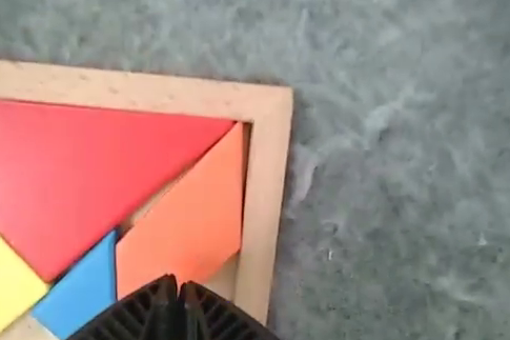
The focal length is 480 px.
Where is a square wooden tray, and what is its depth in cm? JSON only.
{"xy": [263, 106], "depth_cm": 13.5}
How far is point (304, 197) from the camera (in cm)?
14.5
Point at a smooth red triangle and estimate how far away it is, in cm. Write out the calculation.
Position in the image: (55, 174)
Endpoints: (35, 269), (50, 105)
Size in pixels = √((50 − 35)² + (269 − 105)²) = 165 px
Real size ≈ 4.8 cm
Distance = focal length × real size ÷ size in pixels = 480 × 4.8 ÷ 165 = 14.0 cm
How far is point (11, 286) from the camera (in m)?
0.144
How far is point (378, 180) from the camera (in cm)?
14.4
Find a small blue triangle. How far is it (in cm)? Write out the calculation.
Position in the image: (83, 293)
Endpoints: (48, 329), (115, 263)
Size in pixels = √((115 − 48)² + (329 − 263)²) = 94 px
Real size ≈ 2.9 cm
Distance = focal length × real size ÷ size in pixels = 480 × 2.9 ÷ 94 = 14.8 cm
